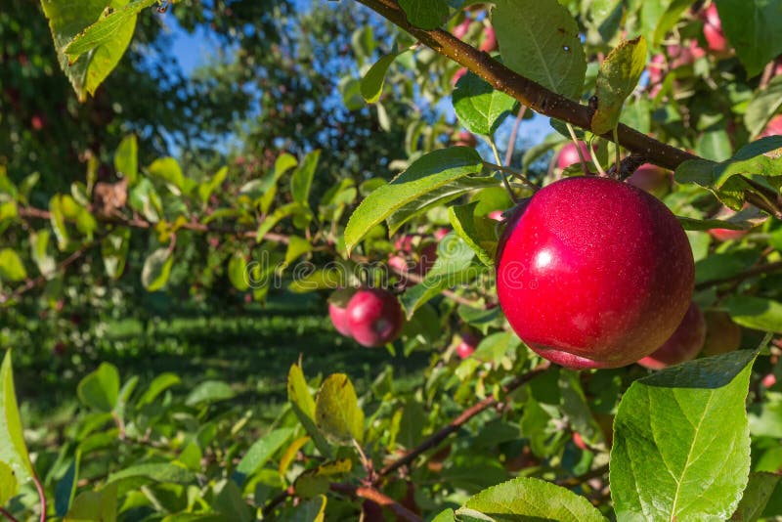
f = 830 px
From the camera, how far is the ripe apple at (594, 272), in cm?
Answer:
About 35.1cm.
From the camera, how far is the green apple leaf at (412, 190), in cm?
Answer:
About 35.2cm.
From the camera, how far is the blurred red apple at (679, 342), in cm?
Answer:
About 51.3cm.
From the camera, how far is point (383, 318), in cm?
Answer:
About 72.0cm.
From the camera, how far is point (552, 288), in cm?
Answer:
About 35.6cm.
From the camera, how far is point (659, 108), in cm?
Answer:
About 74.5cm.
